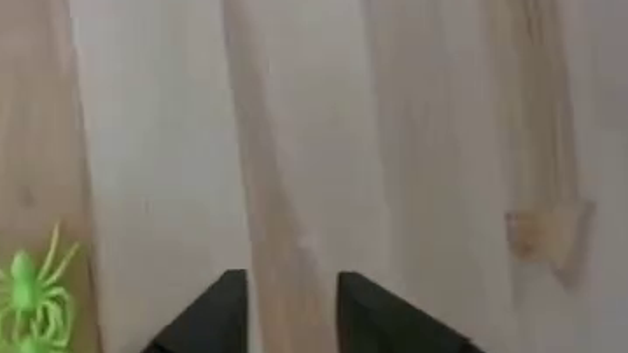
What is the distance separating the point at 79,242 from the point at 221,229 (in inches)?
1.58

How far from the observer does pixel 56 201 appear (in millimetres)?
147

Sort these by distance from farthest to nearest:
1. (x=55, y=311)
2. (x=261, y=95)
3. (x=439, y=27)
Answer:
(x=439, y=27)
(x=261, y=95)
(x=55, y=311)

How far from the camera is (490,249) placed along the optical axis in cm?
19.8

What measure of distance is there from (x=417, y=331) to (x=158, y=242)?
9.6cm

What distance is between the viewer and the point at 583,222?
0.214 metres

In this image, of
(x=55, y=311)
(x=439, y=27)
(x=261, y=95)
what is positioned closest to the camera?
(x=55, y=311)

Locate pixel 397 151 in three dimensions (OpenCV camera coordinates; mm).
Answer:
(26, -8, 187)

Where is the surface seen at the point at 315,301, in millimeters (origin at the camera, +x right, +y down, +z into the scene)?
(0, 38, 173)

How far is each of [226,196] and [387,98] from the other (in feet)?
0.203

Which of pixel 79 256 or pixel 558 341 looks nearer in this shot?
pixel 79 256

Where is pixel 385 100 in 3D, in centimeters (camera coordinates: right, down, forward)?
(2.2, -2.4, 18.7)

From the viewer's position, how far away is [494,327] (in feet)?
0.646

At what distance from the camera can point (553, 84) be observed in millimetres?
213

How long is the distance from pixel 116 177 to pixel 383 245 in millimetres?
85

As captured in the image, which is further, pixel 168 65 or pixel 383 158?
pixel 383 158

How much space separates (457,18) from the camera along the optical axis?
19.9 cm

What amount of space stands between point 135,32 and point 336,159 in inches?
2.80

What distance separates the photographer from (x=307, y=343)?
171 mm

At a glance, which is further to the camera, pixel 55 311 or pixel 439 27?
pixel 439 27

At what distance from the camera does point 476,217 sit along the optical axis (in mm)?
197

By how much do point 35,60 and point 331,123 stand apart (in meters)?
0.088

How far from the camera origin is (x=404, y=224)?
18.7cm
